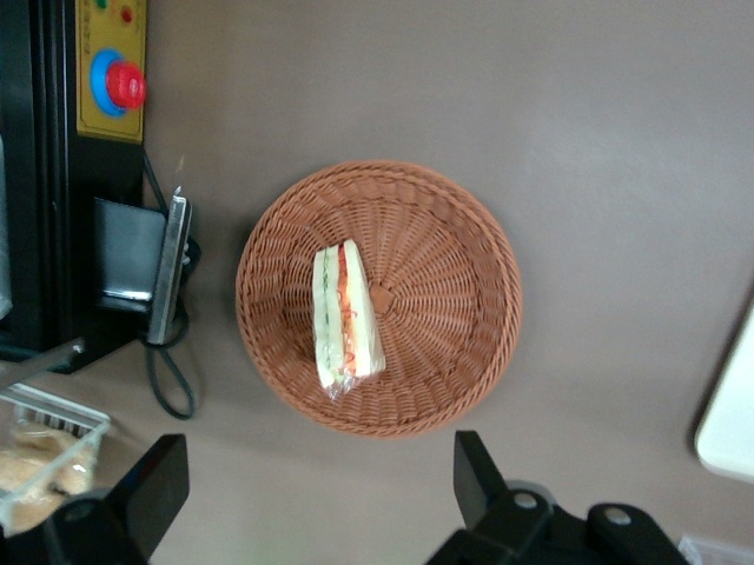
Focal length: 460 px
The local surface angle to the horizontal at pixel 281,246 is 60°.
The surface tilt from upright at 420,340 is 86°.
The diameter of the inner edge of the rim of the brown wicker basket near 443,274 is 27.4 cm.
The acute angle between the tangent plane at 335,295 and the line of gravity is 49°.
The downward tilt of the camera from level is 77°.
